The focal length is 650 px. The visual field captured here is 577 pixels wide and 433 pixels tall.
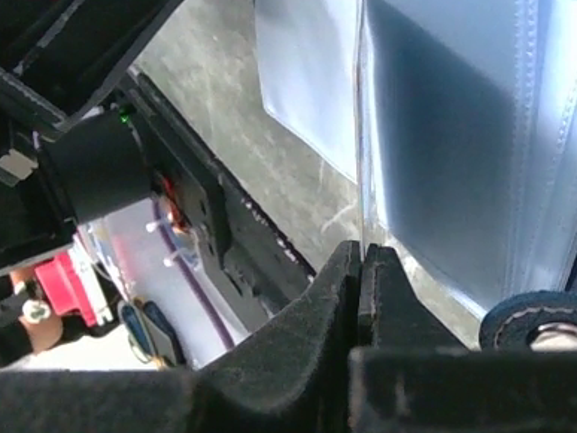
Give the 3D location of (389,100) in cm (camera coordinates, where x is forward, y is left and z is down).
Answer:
(16.5, -2.6, -3.0)

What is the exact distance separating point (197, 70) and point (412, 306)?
256mm

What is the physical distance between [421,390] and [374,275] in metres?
0.086

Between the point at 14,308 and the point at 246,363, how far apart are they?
140.7cm

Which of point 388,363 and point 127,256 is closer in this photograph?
point 388,363

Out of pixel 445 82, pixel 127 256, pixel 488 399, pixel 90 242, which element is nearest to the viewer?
pixel 488 399

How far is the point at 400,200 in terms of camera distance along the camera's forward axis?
18.3 centimetres

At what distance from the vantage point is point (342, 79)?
7.32 inches

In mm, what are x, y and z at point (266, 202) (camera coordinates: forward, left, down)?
(321, 10, -7)

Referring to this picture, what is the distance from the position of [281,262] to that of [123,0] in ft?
0.519

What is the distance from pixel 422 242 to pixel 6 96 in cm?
13.0

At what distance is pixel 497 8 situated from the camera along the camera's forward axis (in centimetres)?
11.8

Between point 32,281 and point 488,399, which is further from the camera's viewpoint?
point 32,281

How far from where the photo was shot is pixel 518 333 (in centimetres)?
10.5

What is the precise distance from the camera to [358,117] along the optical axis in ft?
0.598

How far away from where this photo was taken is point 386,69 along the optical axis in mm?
159

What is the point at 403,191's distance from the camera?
0.590 ft

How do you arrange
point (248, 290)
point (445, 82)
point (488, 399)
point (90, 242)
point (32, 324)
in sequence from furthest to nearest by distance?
point (32, 324) > point (90, 242) > point (248, 290) > point (445, 82) > point (488, 399)

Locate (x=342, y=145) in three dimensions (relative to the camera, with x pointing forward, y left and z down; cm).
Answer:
(20.4, -1.7, -2.2)

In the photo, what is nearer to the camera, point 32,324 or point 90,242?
point 90,242

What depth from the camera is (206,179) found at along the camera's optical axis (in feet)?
1.216

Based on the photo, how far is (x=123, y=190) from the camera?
16.86 inches

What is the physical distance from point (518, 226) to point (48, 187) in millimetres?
326
